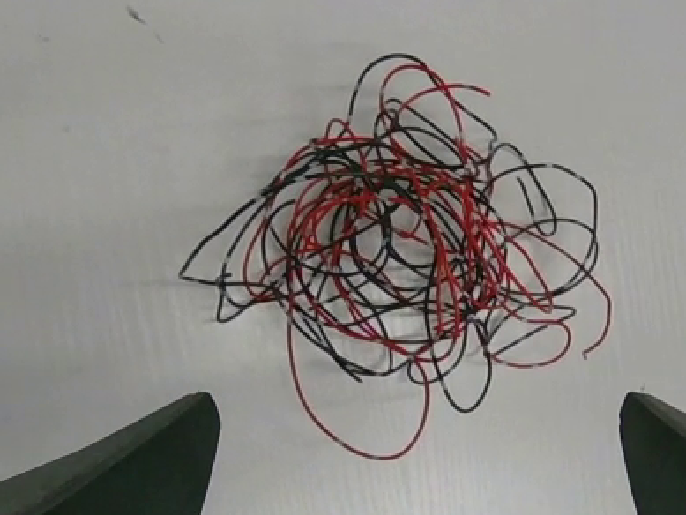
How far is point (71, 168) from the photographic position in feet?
0.874

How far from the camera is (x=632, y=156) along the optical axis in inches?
12.59

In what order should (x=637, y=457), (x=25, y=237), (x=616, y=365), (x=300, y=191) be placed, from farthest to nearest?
1. (x=616, y=365)
2. (x=300, y=191)
3. (x=25, y=237)
4. (x=637, y=457)

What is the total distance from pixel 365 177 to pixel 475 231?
0.053m

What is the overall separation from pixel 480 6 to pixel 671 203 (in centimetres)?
12.9

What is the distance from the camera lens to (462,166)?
297 millimetres

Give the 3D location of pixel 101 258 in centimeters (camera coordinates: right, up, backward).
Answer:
(-9.1, -0.1, -26.6)

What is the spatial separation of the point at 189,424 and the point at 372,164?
0.553 feet

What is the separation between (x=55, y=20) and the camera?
0.270 m

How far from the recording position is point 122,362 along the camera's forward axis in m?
0.264

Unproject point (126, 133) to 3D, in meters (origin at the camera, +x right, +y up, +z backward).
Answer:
(-0.082, 0.045, -0.272)

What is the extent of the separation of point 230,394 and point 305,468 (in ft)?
0.143

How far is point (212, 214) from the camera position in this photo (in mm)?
277

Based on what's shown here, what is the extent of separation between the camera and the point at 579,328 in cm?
30.7

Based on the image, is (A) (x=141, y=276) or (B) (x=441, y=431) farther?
(B) (x=441, y=431)

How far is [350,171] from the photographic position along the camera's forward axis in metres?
0.279

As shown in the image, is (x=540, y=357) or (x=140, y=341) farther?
(x=540, y=357)

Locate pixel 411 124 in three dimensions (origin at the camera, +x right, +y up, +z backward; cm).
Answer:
(2.7, 5.5, -29.7)

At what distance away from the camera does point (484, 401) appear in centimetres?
29.5

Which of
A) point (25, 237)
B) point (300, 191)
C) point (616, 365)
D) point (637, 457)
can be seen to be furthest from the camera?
point (616, 365)

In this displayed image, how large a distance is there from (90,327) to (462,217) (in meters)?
0.150

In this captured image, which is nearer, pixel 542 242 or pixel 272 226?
pixel 272 226

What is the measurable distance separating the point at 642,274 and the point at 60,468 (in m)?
0.284
